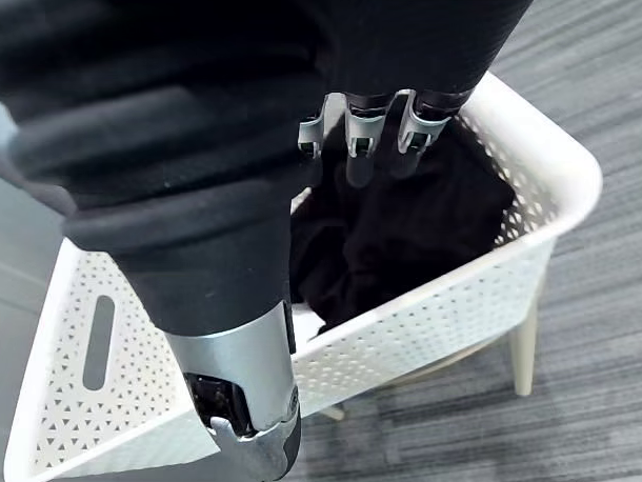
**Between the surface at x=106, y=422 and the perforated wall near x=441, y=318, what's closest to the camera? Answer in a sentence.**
Between the surface at x=106, y=422 and the perforated wall near x=441, y=318, the lens is nearest to the perforated wall near x=441, y=318.

